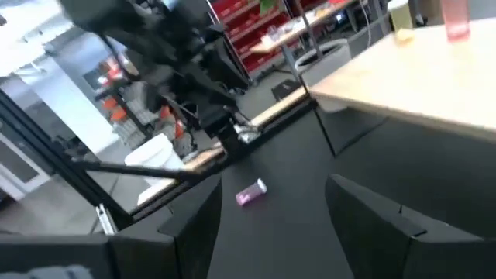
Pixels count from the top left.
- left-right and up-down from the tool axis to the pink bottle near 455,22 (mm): 249 to the right and 86 up
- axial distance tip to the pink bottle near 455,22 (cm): 25.1
